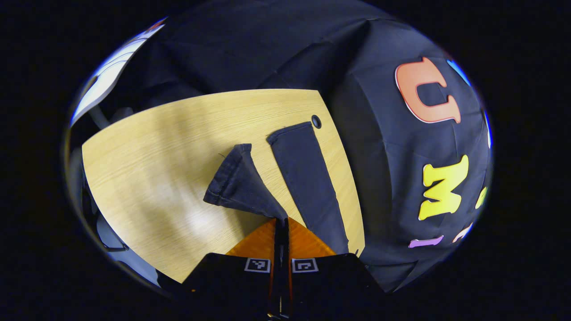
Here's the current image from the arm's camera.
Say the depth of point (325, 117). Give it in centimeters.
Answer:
52.5
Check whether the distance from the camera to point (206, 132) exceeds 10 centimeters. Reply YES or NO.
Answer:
YES
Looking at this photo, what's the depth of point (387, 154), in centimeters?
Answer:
46.5
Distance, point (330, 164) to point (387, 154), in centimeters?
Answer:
25.7
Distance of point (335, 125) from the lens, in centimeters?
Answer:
56.9
